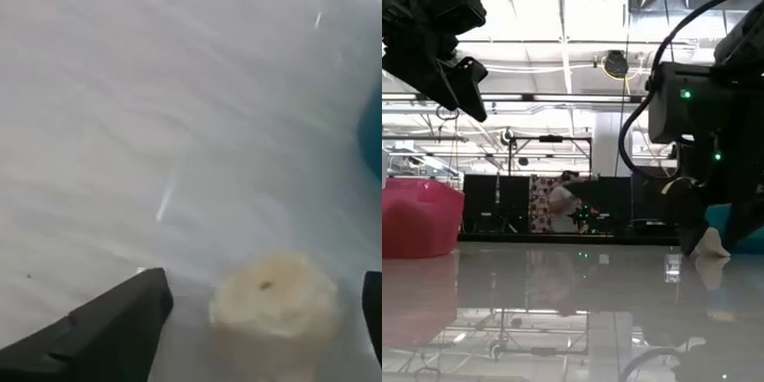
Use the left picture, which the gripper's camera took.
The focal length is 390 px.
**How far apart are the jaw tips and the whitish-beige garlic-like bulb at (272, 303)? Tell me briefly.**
The whitish-beige garlic-like bulb at (272, 303) is located 1.5 cm from the end effector's fingertips.

